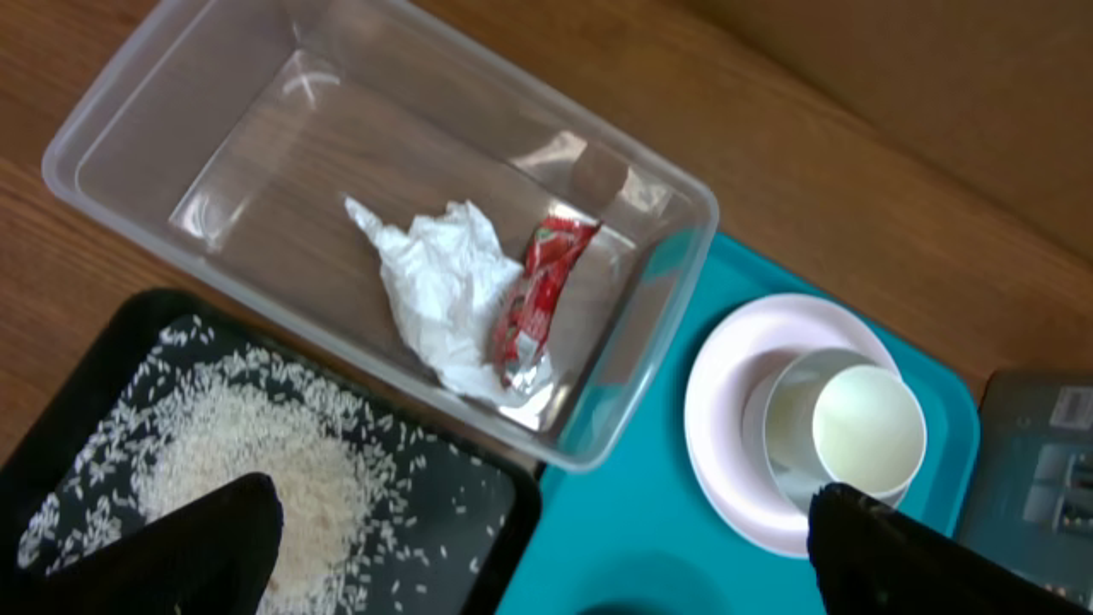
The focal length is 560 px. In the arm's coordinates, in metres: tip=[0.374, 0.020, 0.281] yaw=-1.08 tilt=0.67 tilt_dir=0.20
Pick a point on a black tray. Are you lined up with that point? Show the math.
Black tray: at (36, 470)
Going straight down, the gripper lands at: (449, 436)
Error right in the picture ≈ -0.233 m
Error up in the picture ≈ -0.021 m
Picture right, in the arm's axes = (cos(yaw), sin(yaw)) = (cos(-1.08), sin(-1.08)) = (0.471, -0.882)
Picture up, in the arm's axes = (-sin(yaw), cos(yaw)) = (0.882, 0.471)
Move = error right × picture right + error up × picture up = -0.233 × (0.471, -0.882) + (-0.021) × (0.882, 0.471) = (-0.128, 0.196) m
Target = tip + move = (0.374, 0.020) + (-0.128, 0.196) = (0.246, 0.216) m
Distance to move = √((-0.128)² + 0.196²) = 0.234 m
Lined up (within 0.02 m)? 0.234 ≥ 0.02, so no
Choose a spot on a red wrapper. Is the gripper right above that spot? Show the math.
Red wrapper: at (564, 236)
Going straight down, the gripper lands at: (449, 436)
Error right in the picture ≈ 0.074 m
Error up in the picture ≈ 0.139 m
Picture right, in the arm's axes = (cos(yaw), sin(yaw)) = (cos(-1.08), sin(-1.08)) = (0.471, -0.882)
Picture up, in the arm's axes = (-sin(yaw), cos(yaw)) = (0.882, 0.471)
Move = error right × picture right + error up × picture up = 0.074 × (0.471, -0.882) + 0.139 × (0.882, 0.471) = (0.157, 0.000) m
Target = tip + move = (0.374, 0.020) + (0.157, 0.000) = (0.531, 0.020) m
Distance to move = √(0.157² + 0.000²) = 0.157 m
Lined up (within 0.02 m)? 0.157 ≥ 0.02, so no
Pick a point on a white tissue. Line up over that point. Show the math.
White tissue: at (450, 274)
Going straight down, the gripper lands at: (449, 436)
Error right in the picture ≈ -0.005 m
Error up in the picture ≈ 0.100 m
Picture right, in the arm's axes = (cos(yaw), sin(yaw)) = (cos(-1.08), sin(-1.08)) = (0.471, -0.882)
Picture up, in the arm's axes = (-sin(yaw), cos(yaw)) = (0.882, 0.471)
Move = error right × picture right + error up × picture up = -0.005 × (0.471, -0.882) + 0.100 × (0.882, 0.471) = (0.086, 0.052) m
Target = tip + move = (0.374, 0.020) + (0.086, 0.052) = (0.460, 0.072) m
Distance to move = √(0.086² + 0.052²) = 0.100 m
Already lined up (within 0.02 m)? 0.100 ≥ 0.02, so no
